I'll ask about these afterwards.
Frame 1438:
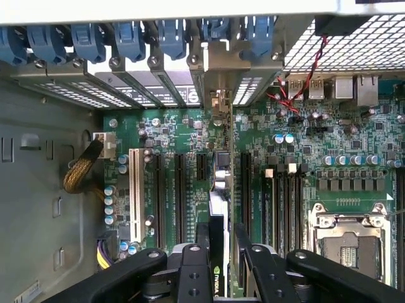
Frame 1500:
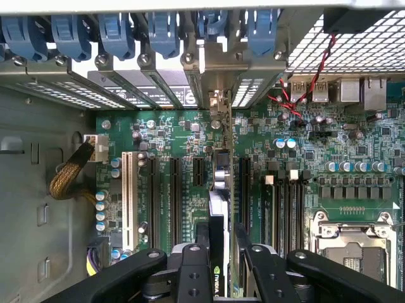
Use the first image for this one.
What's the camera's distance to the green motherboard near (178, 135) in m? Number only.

0.24

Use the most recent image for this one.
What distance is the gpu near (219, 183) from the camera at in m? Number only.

0.16

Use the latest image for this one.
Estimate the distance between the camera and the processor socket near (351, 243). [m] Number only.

0.22

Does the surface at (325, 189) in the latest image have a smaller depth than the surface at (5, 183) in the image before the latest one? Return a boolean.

False

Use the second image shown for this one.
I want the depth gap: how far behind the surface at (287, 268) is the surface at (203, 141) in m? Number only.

0.11

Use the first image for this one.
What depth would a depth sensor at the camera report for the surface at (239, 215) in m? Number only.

0.23

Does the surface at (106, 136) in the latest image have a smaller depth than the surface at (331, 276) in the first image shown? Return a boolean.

False

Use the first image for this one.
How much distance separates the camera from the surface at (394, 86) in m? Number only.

0.22

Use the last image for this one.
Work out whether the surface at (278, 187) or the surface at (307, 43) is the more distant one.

surface at (278, 187)

